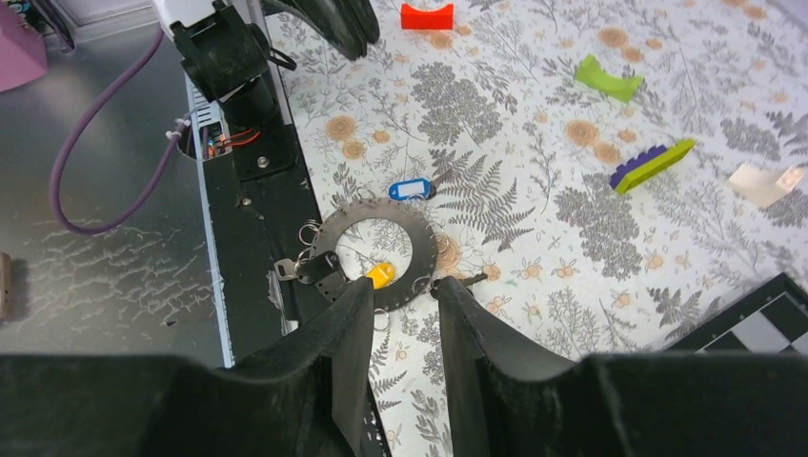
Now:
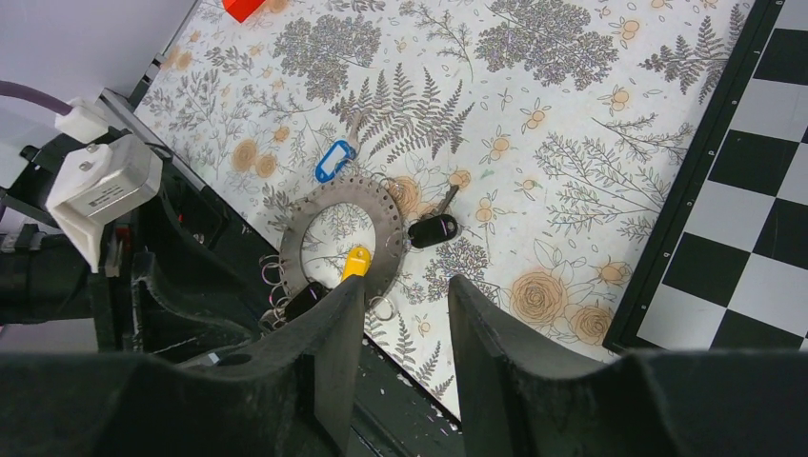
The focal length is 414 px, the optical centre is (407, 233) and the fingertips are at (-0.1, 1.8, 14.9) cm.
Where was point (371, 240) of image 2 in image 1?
[402, 266]
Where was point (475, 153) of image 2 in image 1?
[513, 263]
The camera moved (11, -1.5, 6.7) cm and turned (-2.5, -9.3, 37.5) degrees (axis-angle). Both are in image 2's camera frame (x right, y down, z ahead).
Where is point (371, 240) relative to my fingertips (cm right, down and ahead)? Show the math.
Match in image 1: (402, 266)
Lens distortion: small
Without the rotation = (402, 266) rotated by (2.5, 9.3, -37.5) degrees = (481, 224)
Disparity in x = 481 - 371 = 110 px
Pixels from centre = 481 - 407 = 74 px
Depth = (focal length * move right - pixels from centre * move ahead) / disparity = (414 * 11 - 74 * 6.7) / 110 = (4554 - 495.8) / 110 = 4058.2 / 110 = 36.9 cm
Right of the camera = (x - centre x) * depth / focal length = (371 - 407) * 36.9 / 414 = -3.2 cm
Down from the camera = (y - centre y) * depth / focal length = (240 - 233) * 36.9 / 414 = 0.6 cm
Offset = (right, down, depth) - fingertips = (-3.2, 0.6, 36.9) - (-0.1, 1.8, 14.9) = (-3.1, -1.2, 22.0) cm
Between the fingers? no
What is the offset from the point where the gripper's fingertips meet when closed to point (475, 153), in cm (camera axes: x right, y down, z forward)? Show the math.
Match in image 1: (513, 263)
Lens distortion: small
Without the rotation = (513, 263) rotated by (2.5, 9.3, -37.5) degrees = (574, 150)
Disparity in x = 574 - 475 = 99 px
Pixels from centre = 574 - 407 = 167 px
Depth = (focal length * move right - pixels from centre * move ahead) / disparity = (414 * 11 - 167 * 6.7) / 99 = (4554 - 1118.9) / 99 = 3435.1 / 99 = 34.7 cm
Right of the camera = (x - centre x) * depth / focal length = (475 - 407) * 34.7 / 414 = 5.7 cm
Down from the camera = (y - centre y) * depth / focal length = (153 - 233) * 34.7 / 414 = -6.7 cm
Offset = (right, down, depth) - fingertips = (5.7, -6.7, 34.7) - (-0.1, 1.8, 14.9) = (5.8, -8.5, 19.8) cm
Between the fingers? no
